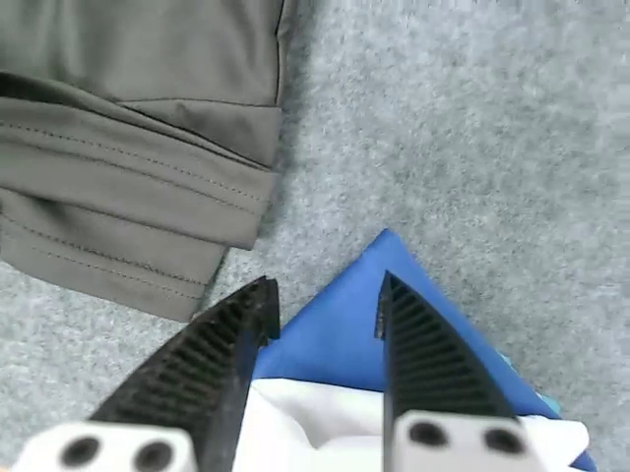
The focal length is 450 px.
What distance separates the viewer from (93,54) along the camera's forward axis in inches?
6.85

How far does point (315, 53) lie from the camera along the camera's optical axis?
184mm

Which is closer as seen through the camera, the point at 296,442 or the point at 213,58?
the point at 296,442

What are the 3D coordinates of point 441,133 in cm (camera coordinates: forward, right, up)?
(19.7, 5.8, 4.3)

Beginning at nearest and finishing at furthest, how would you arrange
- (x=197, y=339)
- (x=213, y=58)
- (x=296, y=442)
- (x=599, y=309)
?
(x=197, y=339) → (x=296, y=442) → (x=213, y=58) → (x=599, y=309)

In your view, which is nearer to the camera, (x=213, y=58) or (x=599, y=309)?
(x=213, y=58)

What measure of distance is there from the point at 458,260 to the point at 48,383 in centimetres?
19.6

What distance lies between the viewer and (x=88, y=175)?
18.4 centimetres

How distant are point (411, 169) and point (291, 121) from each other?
57mm

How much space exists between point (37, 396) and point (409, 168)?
0.20 m

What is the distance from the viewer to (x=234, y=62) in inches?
7.14

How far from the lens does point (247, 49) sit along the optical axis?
0.18 meters

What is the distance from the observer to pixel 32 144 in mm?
179

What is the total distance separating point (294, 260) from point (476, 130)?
99mm

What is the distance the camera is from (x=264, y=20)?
0.18m

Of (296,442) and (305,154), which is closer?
(296,442)

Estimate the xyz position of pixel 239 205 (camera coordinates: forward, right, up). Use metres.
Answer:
(0.194, -0.030, 0.011)

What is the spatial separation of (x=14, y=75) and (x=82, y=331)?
109 millimetres

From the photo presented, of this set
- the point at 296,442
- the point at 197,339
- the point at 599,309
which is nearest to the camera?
the point at 197,339

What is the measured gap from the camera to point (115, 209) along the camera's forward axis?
0.19 metres

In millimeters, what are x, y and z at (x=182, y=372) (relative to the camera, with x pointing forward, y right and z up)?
(93, -26, -29)

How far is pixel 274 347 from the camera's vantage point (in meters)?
0.18

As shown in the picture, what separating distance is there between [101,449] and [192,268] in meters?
0.13
